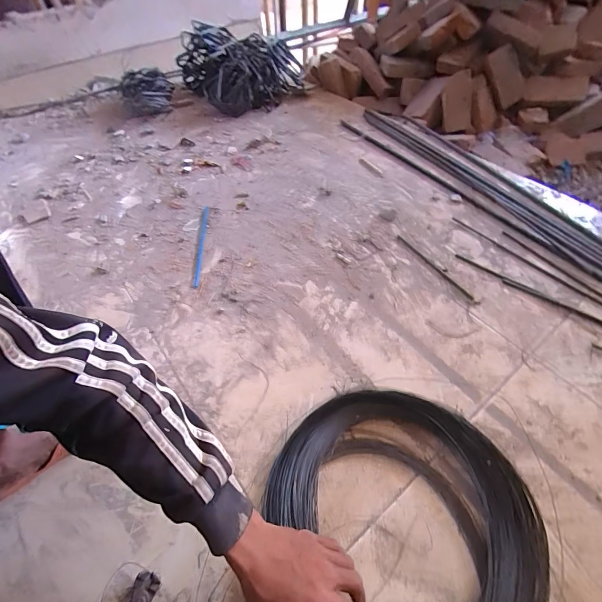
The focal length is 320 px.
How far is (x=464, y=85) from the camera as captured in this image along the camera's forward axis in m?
1.069

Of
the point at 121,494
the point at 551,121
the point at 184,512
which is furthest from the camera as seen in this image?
the point at 551,121

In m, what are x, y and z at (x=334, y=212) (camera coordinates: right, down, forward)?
(0.084, -0.224, 0.815)

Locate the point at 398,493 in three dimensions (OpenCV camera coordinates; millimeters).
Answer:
(133, 262, 444)

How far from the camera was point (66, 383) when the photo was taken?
0.846ft

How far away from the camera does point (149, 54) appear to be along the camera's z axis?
1082 millimetres

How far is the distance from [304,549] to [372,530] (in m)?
0.127

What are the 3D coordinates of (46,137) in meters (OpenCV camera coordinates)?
(-0.803, -0.518, 1.005)

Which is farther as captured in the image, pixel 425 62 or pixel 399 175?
pixel 425 62

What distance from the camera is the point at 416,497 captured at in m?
0.440

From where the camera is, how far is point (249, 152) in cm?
96.8

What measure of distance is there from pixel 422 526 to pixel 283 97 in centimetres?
128.2

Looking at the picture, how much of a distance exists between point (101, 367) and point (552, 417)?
0.609 meters

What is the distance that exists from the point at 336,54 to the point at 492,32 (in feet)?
1.779

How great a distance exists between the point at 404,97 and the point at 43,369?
133.2 centimetres

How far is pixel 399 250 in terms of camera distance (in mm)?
724

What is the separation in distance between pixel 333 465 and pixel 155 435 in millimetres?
267

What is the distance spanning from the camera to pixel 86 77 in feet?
3.642

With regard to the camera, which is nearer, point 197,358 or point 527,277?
point 197,358

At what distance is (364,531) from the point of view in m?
0.421

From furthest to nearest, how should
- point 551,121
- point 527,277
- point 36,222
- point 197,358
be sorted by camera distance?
point 551,121, point 36,222, point 527,277, point 197,358

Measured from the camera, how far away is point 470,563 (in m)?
0.396

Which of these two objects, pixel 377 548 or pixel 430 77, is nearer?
pixel 377 548
